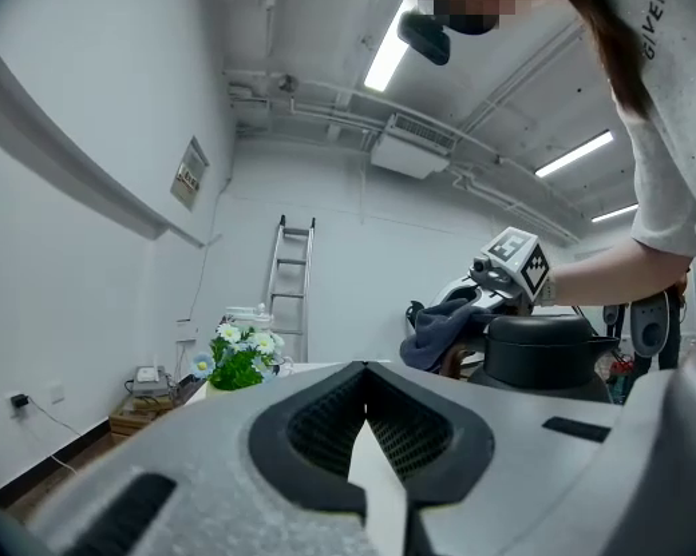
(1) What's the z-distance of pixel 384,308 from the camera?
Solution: 8.1 ft.
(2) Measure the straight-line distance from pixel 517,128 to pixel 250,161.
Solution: 12.8 ft.
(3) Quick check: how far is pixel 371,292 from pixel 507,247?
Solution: 7.3 ft.
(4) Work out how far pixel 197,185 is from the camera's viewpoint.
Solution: 5.2 ft.
